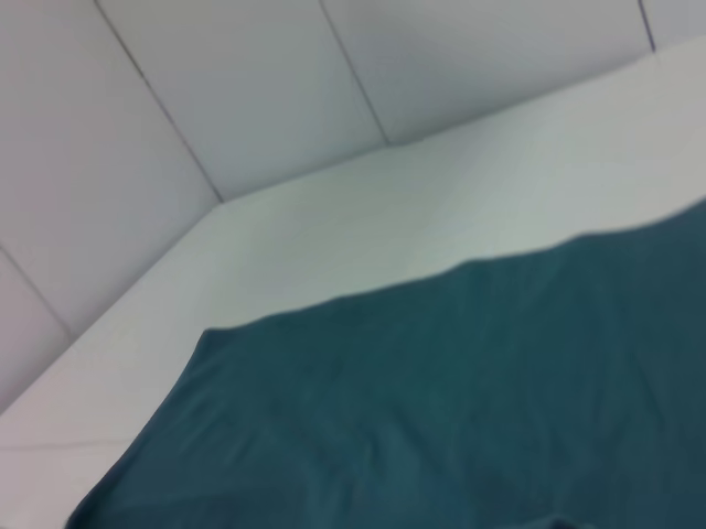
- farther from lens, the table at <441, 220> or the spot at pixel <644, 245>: The table at <441, 220>.
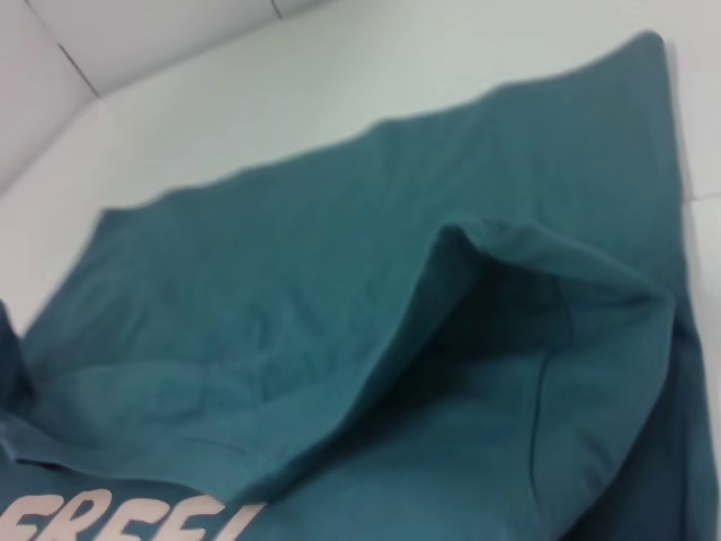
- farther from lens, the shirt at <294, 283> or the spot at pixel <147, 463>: The shirt at <294, 283>.
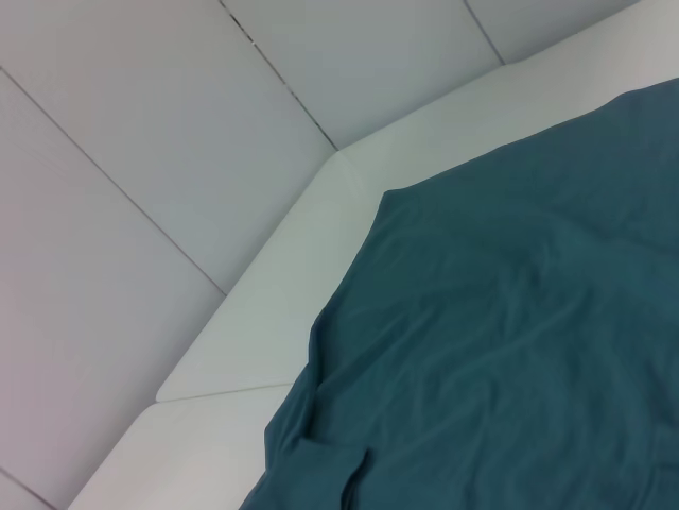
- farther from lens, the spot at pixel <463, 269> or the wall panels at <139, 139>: The wall panels at <139, 139>.
